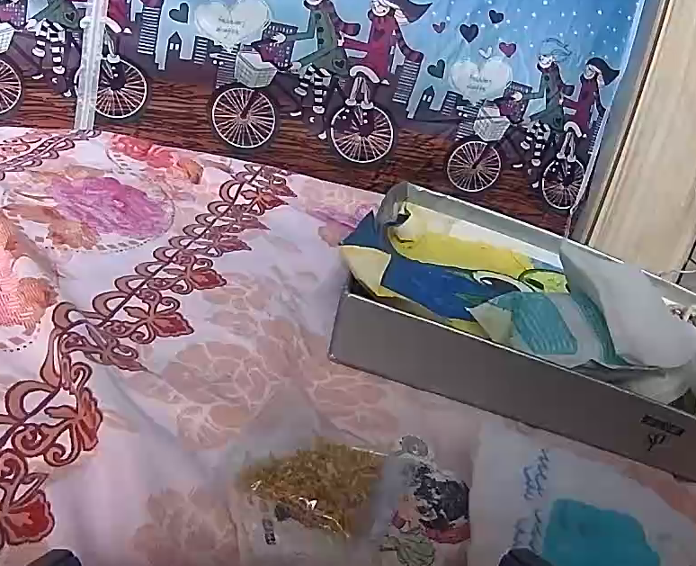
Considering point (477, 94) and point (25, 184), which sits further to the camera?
point (477, 94)

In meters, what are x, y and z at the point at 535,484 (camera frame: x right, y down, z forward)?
(0.080, 0.082, 0.267)

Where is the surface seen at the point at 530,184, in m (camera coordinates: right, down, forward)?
(0.316, -0.176, 1.138)

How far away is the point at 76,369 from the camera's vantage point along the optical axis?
0.814ft

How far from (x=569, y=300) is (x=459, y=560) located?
7.64 inches

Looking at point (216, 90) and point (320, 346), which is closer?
point (320, 346)

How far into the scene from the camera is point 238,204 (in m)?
0.491

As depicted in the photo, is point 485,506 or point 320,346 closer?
point 485,506

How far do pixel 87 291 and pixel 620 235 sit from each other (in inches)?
42.88

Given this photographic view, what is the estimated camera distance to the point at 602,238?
3.927ft

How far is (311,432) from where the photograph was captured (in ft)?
0.846

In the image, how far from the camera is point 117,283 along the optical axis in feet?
1.097

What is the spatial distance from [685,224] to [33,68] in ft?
3.819

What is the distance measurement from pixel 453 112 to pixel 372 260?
2.613ft

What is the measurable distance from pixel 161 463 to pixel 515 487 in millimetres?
142

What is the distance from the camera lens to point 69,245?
36.2 centimetres

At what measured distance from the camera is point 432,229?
0.548m

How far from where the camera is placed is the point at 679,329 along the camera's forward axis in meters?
0.345

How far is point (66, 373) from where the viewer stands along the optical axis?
24.5 cm

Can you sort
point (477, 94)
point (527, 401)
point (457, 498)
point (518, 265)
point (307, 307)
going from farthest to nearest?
1. point (477, 94)
2. point (518, 265)
3. point (307, 307)
4. point (527, 401)
5. point (457, 498)

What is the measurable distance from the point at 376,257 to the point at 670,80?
3.357 ft

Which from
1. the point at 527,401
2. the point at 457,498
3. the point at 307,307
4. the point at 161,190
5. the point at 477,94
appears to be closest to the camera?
the point at 457,498

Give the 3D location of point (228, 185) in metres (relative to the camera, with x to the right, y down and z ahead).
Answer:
(-0.092, -0.077, 0.520)
